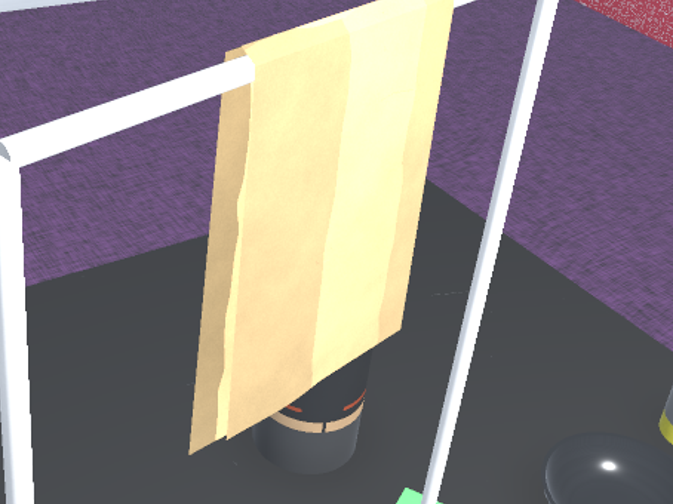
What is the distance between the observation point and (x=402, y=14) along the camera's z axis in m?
0.341

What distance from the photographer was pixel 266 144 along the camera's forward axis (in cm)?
31.4

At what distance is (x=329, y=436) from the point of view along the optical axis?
0.725 metres

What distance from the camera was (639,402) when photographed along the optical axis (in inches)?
33.59

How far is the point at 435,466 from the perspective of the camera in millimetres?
574

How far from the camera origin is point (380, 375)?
0.838m

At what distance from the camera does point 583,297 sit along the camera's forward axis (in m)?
0.964

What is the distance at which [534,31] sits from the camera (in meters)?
0.435

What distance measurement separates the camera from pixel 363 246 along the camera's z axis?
387 mm
